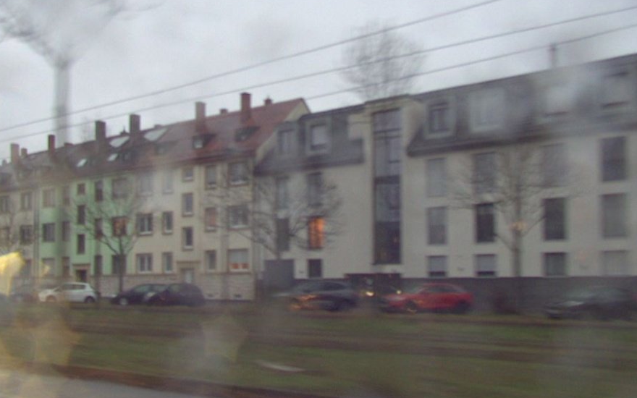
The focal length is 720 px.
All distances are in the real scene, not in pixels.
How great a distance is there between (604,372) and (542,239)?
31.4m

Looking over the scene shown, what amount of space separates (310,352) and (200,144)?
46.4 m

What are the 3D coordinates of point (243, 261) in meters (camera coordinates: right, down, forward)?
(-5.41, 4.40, 51.52)

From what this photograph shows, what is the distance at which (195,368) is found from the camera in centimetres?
929

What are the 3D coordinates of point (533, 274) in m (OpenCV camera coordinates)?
(11.44, 3.99, 39.89)

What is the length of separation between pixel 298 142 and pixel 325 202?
4.93m

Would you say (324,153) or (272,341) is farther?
(324,153)

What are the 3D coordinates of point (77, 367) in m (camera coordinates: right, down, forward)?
(-3.48, 2.37, 10.01)

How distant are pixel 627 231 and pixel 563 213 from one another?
3322 millimetres

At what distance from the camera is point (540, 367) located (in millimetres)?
9801

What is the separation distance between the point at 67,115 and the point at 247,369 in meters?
6.15

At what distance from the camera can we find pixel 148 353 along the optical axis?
11761 millimetres

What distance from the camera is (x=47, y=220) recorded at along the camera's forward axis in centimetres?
6473

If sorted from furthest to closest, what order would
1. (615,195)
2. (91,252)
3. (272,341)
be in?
(91,252) > (615,195) > (272,341)

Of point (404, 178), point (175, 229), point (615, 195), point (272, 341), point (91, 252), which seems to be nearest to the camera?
point (272, 341)

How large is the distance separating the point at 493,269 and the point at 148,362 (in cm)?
3337

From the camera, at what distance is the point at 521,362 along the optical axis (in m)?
10.4

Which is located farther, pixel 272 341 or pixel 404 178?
pixel 404 178

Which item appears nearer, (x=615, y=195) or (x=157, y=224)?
(x=615, y=195)

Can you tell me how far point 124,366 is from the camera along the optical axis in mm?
9842

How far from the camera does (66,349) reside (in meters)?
12.0

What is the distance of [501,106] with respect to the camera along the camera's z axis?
1674 inches

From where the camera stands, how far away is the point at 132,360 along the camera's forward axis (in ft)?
33.8
